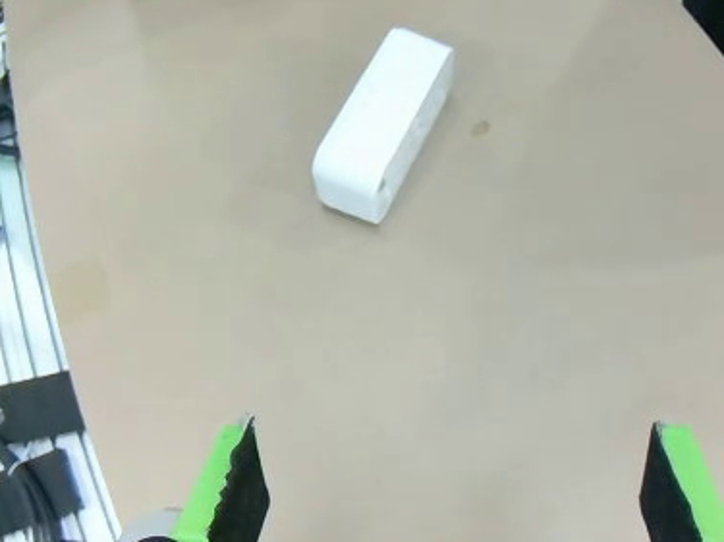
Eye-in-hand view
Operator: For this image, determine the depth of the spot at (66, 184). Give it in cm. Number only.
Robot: 53.9
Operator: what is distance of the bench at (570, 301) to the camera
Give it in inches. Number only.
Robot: 18.8
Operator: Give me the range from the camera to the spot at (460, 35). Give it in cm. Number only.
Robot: 56.6
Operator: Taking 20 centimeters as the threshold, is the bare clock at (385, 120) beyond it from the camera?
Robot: Yes.
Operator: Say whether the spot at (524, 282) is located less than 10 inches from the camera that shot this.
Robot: No.
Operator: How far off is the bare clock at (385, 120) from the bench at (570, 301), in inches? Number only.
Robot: 7.1
